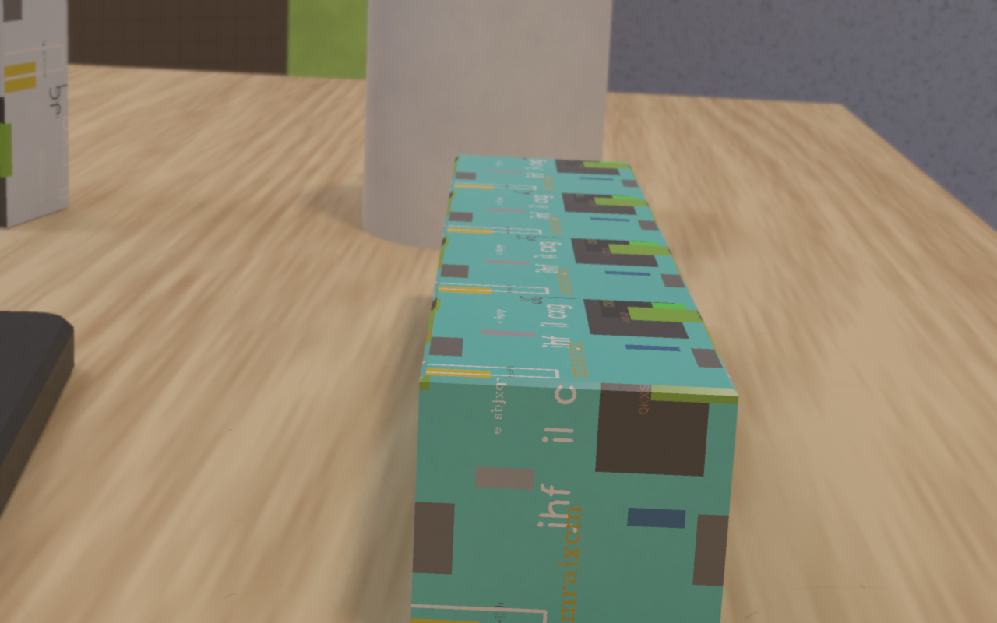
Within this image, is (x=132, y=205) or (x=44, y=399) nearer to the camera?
(x=44, y=399)

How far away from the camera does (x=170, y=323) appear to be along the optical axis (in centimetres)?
42.3

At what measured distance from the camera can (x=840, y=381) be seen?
0.400 m

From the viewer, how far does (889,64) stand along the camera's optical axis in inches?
160.36

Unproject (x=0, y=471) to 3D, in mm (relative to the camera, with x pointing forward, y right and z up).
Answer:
(287, -82, -26)

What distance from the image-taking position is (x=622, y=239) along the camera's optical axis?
339mm

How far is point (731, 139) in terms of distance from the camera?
0.790 metres

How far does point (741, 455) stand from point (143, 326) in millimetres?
155

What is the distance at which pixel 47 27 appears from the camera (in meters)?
0.533

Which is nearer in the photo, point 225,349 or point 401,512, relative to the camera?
point 401,512

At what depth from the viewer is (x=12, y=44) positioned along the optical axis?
1.685ft

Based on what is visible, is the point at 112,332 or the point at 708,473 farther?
the point at 112,332

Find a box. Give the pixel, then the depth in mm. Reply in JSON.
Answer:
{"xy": [567, 410], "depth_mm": 240}

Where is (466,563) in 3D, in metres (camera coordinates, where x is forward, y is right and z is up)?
(0.245, -0.004, -0.035)

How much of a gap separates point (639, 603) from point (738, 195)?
16.22 inches

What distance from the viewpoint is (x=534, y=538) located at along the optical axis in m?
0.244

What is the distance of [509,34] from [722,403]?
283mm

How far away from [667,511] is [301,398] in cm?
14.1
